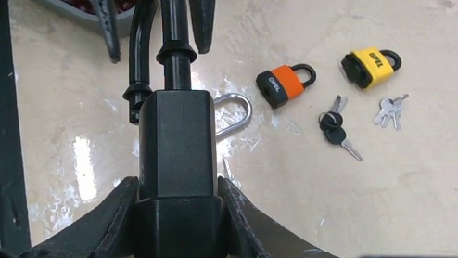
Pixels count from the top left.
Side to side, the width of the padlock at (280, 84) is about 4 cm.
In this image, the depth of the padlock at (280, 84) is roughly 44 cm.
